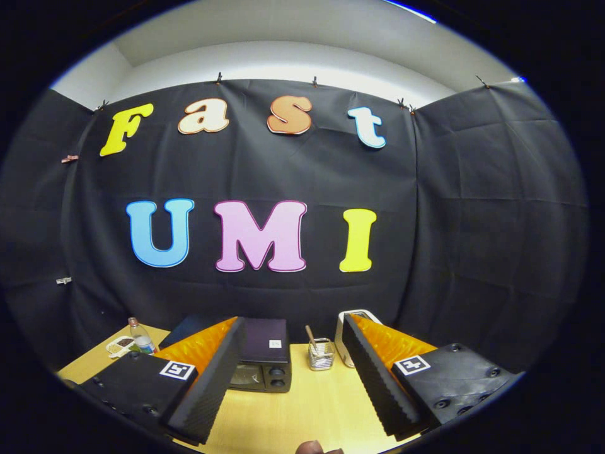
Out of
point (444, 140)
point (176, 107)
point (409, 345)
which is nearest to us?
point (409, 345)

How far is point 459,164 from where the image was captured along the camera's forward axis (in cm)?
73.9

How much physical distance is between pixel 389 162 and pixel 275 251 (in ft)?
2.39

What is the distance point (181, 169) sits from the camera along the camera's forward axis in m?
0.71

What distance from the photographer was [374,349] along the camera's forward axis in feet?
0.29

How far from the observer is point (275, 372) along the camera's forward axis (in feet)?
1.11

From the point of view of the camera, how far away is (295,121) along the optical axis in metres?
0.82

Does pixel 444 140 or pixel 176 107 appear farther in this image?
pixel 444 140

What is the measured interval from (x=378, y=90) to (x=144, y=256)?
1.61m

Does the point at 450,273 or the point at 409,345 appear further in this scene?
the point at 450,273

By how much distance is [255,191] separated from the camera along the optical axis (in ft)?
2.56

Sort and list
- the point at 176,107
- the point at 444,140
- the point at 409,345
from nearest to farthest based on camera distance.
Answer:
the point at 409,345
the point at 176,107
the point at 444,140

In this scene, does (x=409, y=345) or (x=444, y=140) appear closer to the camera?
(x=409, y=345)

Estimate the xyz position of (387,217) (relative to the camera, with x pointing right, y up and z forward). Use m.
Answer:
(0.396, 0.055, 0.900)

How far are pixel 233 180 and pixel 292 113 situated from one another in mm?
454

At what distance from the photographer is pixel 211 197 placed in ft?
2.44

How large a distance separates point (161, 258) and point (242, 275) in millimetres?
359

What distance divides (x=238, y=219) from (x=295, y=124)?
53.9cm

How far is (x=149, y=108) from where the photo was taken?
0.65m

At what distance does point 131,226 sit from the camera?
0.66 metres

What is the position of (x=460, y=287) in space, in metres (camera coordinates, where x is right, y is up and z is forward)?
(0.707, -0.295, 0.674)

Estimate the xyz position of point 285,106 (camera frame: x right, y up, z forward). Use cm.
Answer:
(-7.3, 64.3, 80.6)

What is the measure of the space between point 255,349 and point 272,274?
408 millimetres
